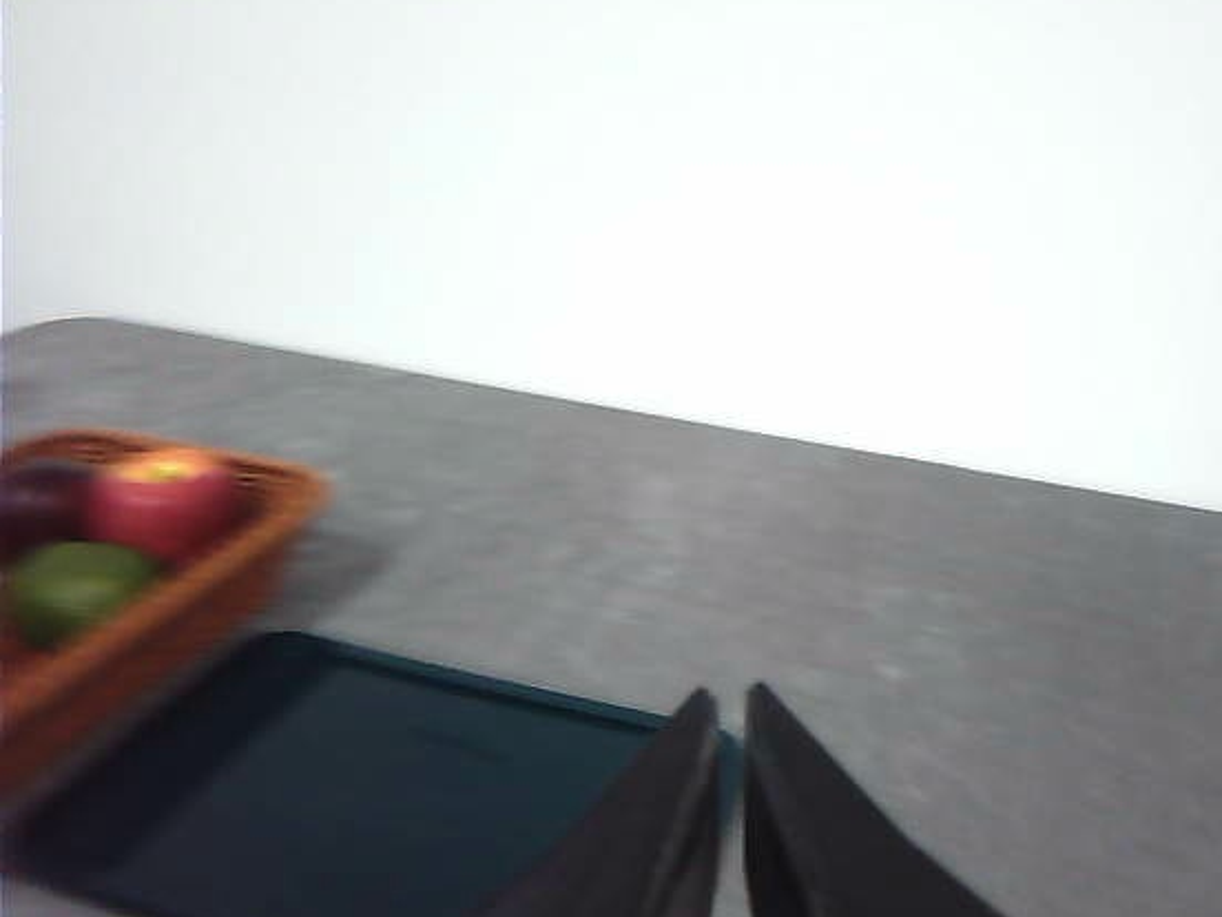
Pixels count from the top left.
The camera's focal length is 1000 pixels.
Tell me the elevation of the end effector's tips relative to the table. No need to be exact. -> Approximately 243 millimeters
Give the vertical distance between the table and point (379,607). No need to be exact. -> Approximately 0 millimeters
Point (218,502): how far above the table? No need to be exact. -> Approximately 64 millimeters
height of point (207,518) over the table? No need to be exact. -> Approximately 60 millimeters
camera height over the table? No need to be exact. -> Approximately 325 millimeters
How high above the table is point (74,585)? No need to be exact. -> Approximately 56 millimeters
